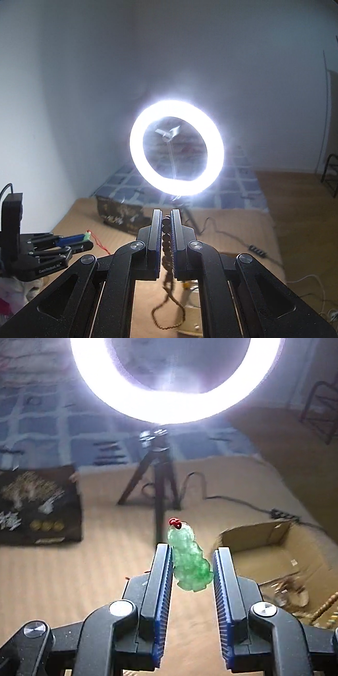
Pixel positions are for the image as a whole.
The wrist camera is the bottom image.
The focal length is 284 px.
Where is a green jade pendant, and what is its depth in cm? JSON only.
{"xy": [189, 568], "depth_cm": 11.7}
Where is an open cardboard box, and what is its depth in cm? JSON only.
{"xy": [259, 535], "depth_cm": 49.0}
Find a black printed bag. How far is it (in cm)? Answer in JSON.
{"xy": [15, 506], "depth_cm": 37.5}
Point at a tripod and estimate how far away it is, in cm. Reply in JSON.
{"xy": [158, 478], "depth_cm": 43.6}
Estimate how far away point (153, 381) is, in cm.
34.6
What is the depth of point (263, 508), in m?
0.618
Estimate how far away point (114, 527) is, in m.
0.492
